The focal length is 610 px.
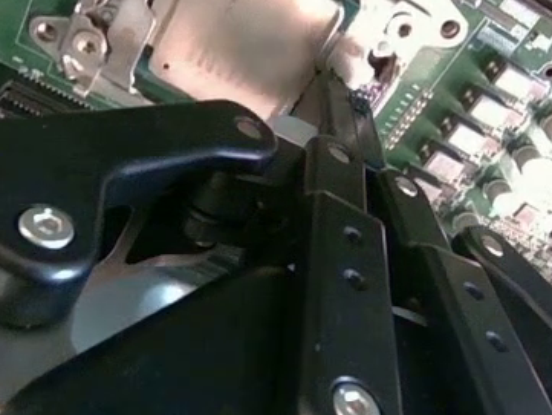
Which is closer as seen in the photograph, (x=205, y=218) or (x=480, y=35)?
(x=205, y=218)

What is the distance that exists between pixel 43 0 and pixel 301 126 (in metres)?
0.081

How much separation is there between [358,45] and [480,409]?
10.4 cm

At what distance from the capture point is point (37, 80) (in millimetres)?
172

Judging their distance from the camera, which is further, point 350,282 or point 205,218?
point 205,218

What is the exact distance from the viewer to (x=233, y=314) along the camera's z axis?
0.079 meters

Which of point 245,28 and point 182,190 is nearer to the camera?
point 182,190

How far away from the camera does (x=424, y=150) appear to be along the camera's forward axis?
178 mm

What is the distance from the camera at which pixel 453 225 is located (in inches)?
7.68

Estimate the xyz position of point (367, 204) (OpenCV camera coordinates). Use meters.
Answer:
(0.018, -0.001, 0.121)

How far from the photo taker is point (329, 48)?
0.155 m

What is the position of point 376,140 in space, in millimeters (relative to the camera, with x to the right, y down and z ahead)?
(23, -16, 139)

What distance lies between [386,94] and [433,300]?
0.270 ft

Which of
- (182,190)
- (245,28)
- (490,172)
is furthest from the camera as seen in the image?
(490,172)

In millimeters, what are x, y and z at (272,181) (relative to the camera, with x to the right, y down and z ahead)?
(-1, -5, 112)

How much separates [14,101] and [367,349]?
138 mm

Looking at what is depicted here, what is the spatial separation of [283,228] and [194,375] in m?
0.044

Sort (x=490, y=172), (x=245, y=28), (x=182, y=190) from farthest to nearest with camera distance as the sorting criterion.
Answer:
1. (x=490, y=172)
2. (x=245, y=28)
3. (x=182, y=190)

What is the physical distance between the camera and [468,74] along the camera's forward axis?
6.49 inches

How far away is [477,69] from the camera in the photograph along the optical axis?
6.46 inches

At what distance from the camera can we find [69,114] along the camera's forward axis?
0.297 ft

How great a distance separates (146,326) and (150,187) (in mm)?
29

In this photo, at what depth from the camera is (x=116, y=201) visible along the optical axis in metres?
0.090
